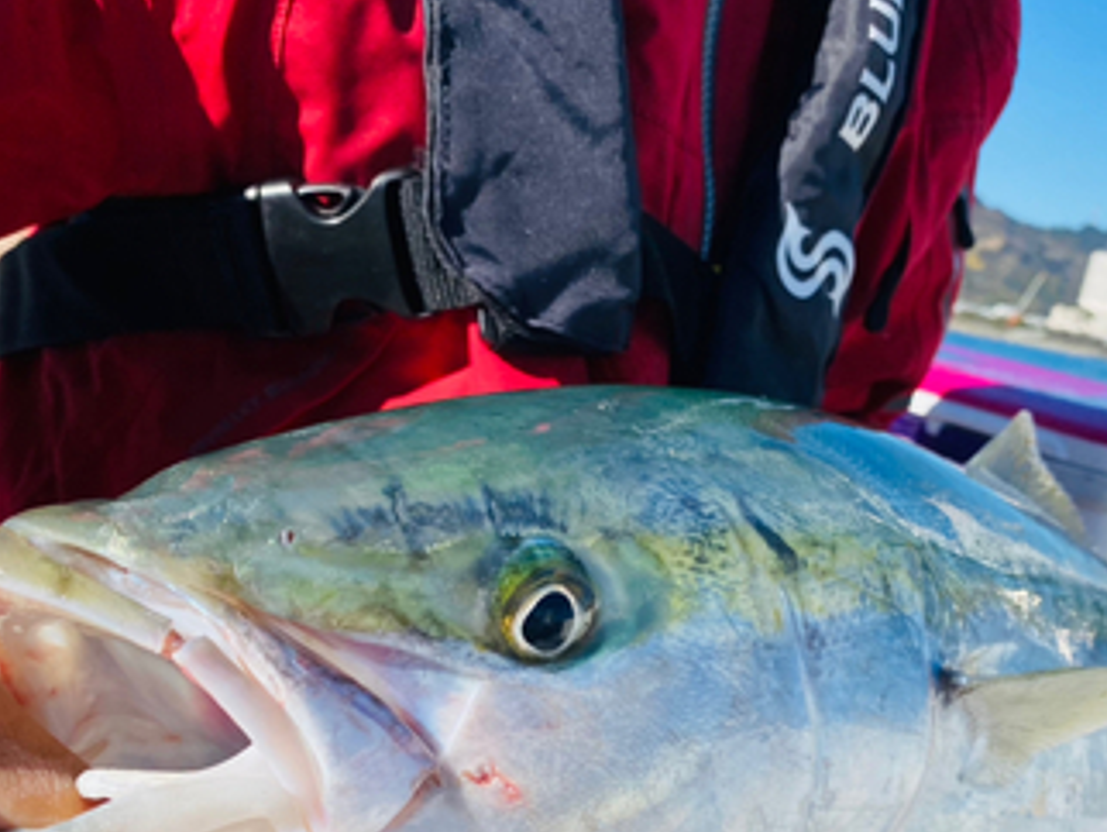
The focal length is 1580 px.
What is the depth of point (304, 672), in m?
0.454
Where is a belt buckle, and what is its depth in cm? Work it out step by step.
Location: (335, 249)
Endpoints: (256, 187), (424, 314)
Apparent span = sqrt((424 - 256)^2 + (314 - 187)^2) = 211 px
True span ≈ 8.8 cm
Distance from the camera = focal length * true span / apparent span = 1580 * 8.8 / 211 = 65.9 cm
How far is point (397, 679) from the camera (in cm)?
47.1
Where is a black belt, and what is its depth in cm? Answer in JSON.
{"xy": [273, 266], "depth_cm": 65.8}
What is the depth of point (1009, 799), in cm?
61.9
